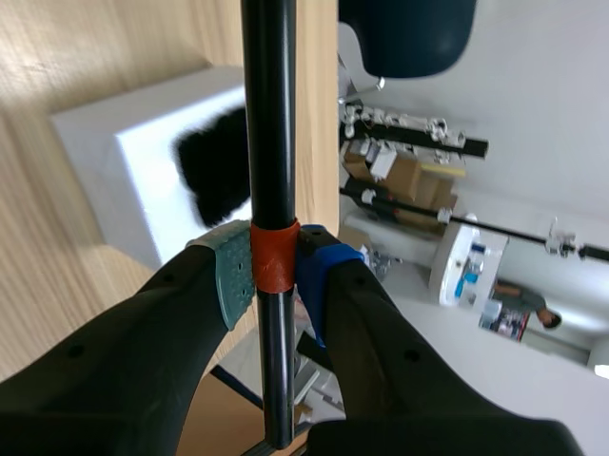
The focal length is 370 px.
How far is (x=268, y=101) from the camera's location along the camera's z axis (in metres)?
0.10

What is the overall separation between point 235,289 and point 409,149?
1.95 metres

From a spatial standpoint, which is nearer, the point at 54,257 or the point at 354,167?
the point at 54,257

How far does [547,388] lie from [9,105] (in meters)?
2.48

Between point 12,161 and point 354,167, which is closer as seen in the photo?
point 12,161

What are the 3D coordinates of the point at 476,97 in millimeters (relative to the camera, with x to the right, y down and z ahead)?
(725, -563, 1616)

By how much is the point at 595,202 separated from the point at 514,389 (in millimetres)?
1104

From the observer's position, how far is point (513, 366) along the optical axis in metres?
2.09

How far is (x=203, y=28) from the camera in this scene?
1.062 feet

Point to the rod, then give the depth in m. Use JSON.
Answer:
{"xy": [268, 114], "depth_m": 0.097}

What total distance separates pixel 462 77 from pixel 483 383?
1691mm

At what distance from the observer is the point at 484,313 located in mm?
2226

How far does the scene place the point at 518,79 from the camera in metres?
1.42

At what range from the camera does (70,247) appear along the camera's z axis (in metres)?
0.28

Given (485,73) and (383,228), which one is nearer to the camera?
(485,73)

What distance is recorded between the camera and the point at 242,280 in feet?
0.38

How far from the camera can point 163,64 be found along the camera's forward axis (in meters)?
0.30

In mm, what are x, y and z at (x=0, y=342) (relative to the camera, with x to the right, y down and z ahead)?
(-221, 83, 262)
